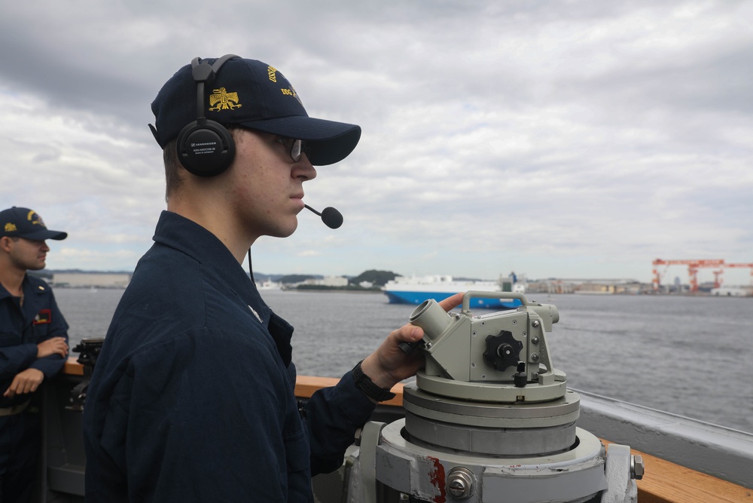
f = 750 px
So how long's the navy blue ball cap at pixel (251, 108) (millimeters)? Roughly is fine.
around 287mm
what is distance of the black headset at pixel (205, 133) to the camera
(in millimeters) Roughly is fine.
around 1005mm
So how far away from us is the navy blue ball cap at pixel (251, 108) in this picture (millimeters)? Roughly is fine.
around 1044mm
